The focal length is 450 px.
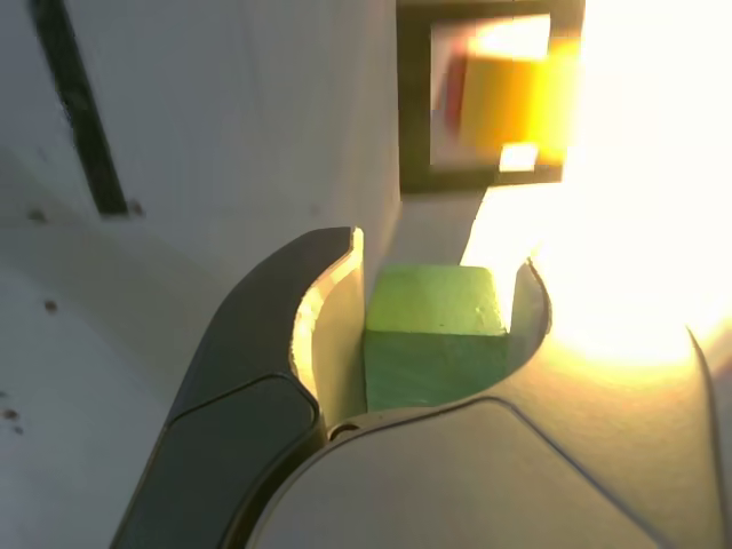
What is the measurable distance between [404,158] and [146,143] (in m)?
0.153

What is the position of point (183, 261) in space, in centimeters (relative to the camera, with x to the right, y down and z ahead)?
(-11.9, -0.9, 29.7)

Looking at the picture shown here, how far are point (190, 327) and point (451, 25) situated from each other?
0.255 metres

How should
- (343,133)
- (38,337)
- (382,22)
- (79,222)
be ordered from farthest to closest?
(38,337)
(79,222)
(343,133)
(382,22)

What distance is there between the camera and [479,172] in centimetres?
26.6

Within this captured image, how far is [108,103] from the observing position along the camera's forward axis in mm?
254

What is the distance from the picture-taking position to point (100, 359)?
1.100 ft

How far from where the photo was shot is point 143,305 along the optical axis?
0.313 m

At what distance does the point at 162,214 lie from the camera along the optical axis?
283mm

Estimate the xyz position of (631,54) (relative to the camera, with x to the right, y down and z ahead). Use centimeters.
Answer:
(14.4, -11.8, 23.7)

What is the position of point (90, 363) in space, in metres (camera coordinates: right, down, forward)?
(-0.207, 0.067, 0.337)

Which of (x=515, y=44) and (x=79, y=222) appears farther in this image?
(x=79, y=222)

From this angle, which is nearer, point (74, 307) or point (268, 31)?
point (268, 31)

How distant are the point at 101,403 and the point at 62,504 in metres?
0.140

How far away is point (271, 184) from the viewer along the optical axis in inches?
10.73

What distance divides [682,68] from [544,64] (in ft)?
0.248

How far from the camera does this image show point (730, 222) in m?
0.276

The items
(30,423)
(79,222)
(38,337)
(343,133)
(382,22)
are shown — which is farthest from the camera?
(30,423)

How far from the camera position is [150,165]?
10.60 inches

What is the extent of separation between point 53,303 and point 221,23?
0.226 metres

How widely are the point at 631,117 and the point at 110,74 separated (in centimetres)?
29.5

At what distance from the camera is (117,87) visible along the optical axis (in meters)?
0.251

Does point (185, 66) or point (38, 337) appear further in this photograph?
point (38, 337)
